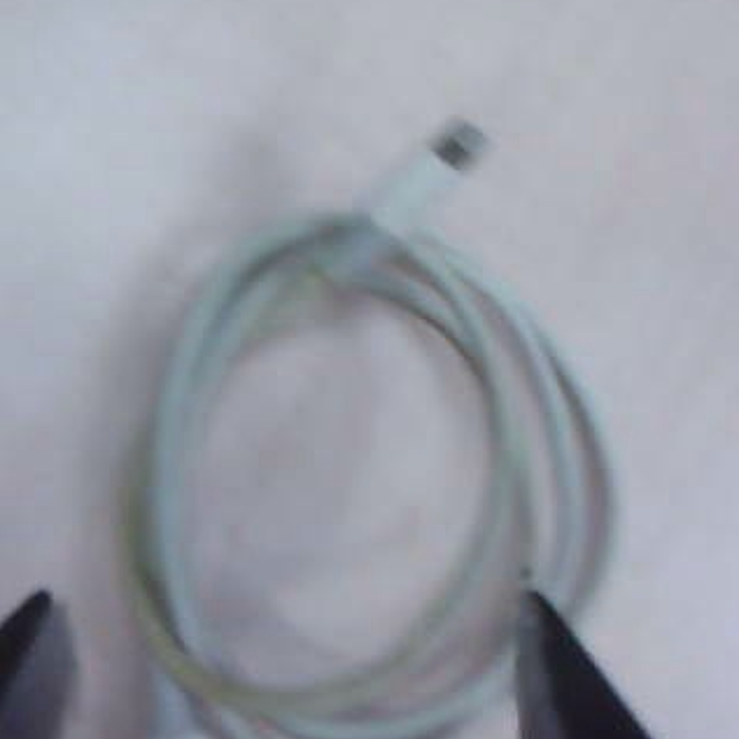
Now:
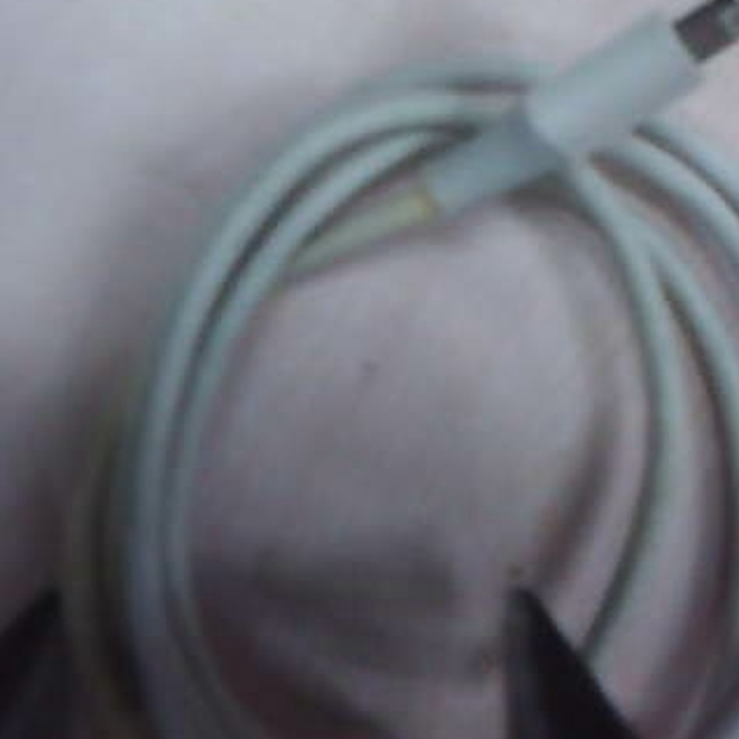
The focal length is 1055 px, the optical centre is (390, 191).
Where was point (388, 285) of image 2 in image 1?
[298, 344]
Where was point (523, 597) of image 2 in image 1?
on the gripper
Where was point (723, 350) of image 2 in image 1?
[500, 391]
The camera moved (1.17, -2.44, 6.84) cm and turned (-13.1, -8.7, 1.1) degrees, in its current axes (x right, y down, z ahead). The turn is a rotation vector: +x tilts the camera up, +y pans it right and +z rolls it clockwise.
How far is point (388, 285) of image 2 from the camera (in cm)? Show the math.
Match in image 1: (298, 344)
Lens distortion: small
With the camera's turn undone = (298, 344) rotated by (13.1, 8.7, -1.1) degrees = (460, 101)
Shift in y = 101 - 285 = -184 px
Pixels from centre = 101 - 191 = -90 px
Depth = (focal length * move down - pixels from centre * move ahead) / shift = (1055 * (-2.44) - (-90) * 6.84) / (-184) = (-2574.2 - (-615.6)) / (-184) = -1958.6 / (-184) = 10.6 cm
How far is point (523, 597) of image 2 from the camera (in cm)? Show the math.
Match in image 1: it moves with the camera, so can't triangulate
Depth by eye: about 9.9 cm
